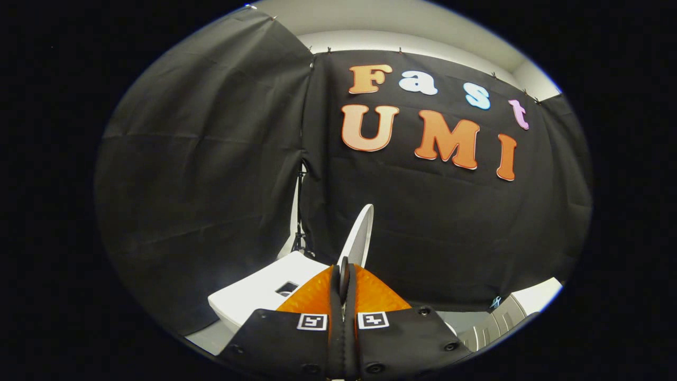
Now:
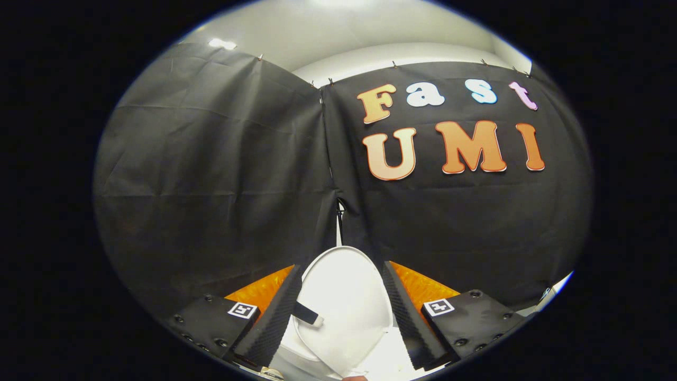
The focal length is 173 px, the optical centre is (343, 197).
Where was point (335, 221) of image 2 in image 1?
[295, 182]
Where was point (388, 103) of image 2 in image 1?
[379, 81]
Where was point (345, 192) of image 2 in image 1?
[310, 155]
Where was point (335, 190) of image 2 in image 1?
[300, 150]
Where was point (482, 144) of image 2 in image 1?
[460, 140]
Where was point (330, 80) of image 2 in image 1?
[328, 49]
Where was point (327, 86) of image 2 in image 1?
[323, 53]
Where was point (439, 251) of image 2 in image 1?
[393, 231]
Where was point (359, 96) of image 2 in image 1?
[352, 68]
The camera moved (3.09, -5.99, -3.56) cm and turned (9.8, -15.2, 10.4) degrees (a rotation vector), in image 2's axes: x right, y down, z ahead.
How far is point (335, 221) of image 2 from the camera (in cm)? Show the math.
In image 1: (295, 182)
Lens distortion: small
Corrected for the turn = (295, 182) rotated by (-9.8, 15.2, -10.4) degrees = (343, 216)
Shift in x = 343 - 335 = 8 px, too small to triangulate
Estimated depth ≈ 125.1 cm
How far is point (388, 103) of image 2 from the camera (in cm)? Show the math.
In image 1: (379, 81)
Lens distortion: too large to triangulate
Estimated depth ≈ 102.0 cm
